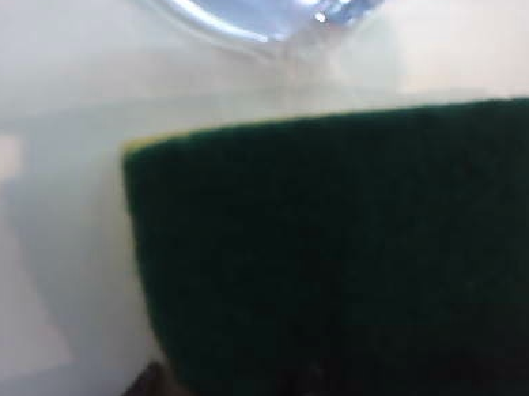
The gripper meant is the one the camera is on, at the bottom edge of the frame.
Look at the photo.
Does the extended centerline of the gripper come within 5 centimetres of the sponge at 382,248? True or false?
true
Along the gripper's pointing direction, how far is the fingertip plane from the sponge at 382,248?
25 millimetres
